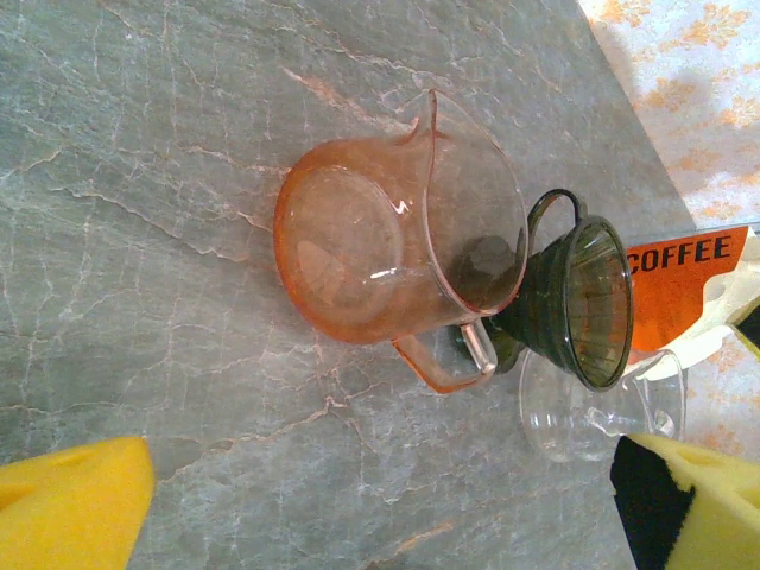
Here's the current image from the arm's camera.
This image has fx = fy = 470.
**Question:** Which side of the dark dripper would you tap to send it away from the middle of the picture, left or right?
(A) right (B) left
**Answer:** (B) left

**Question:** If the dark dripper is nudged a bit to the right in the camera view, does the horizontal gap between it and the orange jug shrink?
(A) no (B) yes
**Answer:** (A) no

